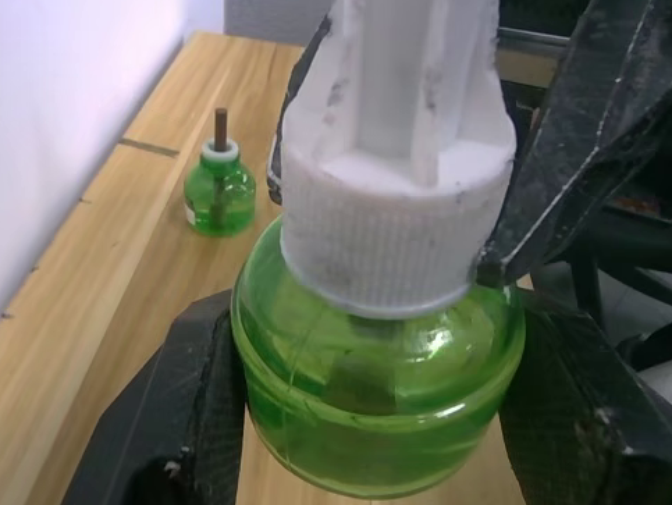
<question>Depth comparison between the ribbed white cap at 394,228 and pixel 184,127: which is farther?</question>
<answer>Of the ribbed white cap at 394,228 and pixel 184,127, the camera is farther from pixel 184,127.</answer>
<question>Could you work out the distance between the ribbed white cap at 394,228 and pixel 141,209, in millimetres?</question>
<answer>The straight-line distance between the ribbed white cap at 394,228 and pixel 141,209 is 315 millimetres.</answer>
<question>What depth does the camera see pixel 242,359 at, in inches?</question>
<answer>Pixel 242,359 appears at a camera distance of 3.0 inches.</answer>
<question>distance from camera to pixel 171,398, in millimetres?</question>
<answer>The z-distance from the camera to pixel 171,398 is 64 millimetres.</answer>
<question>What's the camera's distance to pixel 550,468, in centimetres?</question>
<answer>Looking through the camera, pixel 550,468 is about 7.1 centimetres away.</answer>
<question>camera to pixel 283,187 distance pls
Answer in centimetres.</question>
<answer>Measured from the camera, pixel 283,187 is 6.2 centimetres away.</answer>
